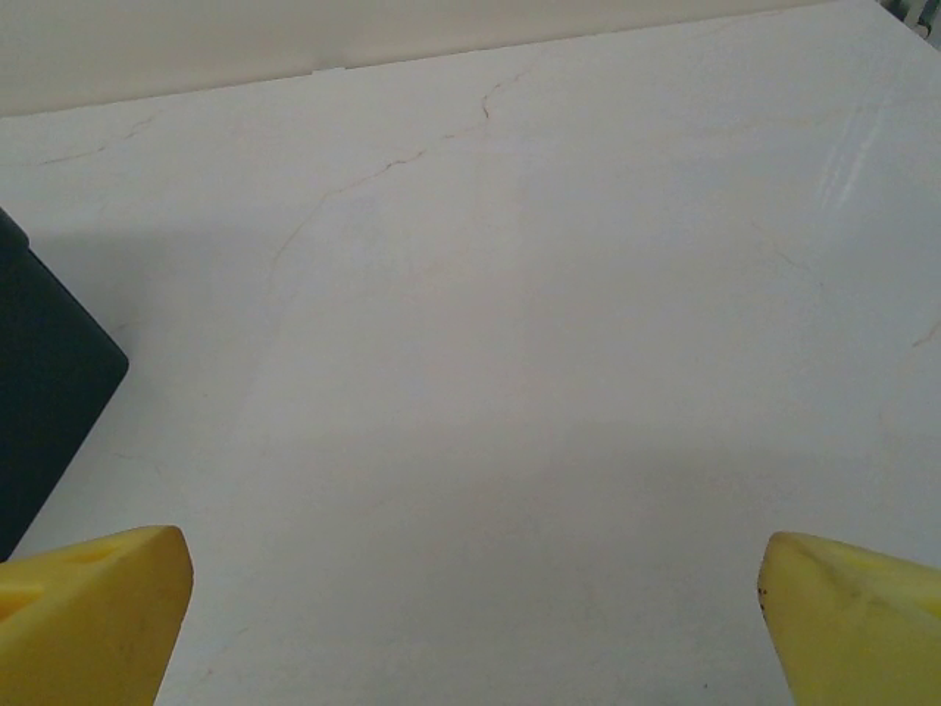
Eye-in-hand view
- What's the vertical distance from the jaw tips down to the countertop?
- 6.9 cm.
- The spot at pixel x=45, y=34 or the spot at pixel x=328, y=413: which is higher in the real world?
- The spot at pixel x=45, y=34.
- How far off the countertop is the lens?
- 16.3 cm.
